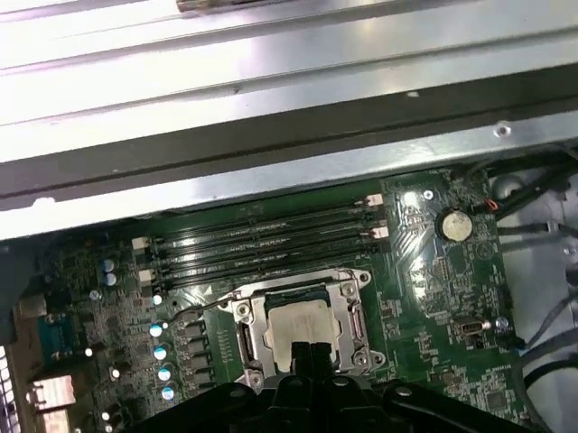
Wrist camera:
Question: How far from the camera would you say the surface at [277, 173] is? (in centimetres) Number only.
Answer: 8.8

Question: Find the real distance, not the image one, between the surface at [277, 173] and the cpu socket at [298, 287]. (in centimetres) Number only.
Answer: 15.6

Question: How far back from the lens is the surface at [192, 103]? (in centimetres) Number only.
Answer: 26.6

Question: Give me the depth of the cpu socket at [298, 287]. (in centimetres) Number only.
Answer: 23.4

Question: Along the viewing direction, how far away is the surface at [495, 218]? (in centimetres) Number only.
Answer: 25.2

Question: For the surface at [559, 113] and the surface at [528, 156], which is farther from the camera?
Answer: surface at [528, 156]

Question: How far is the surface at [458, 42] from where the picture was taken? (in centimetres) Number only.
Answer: 26.7

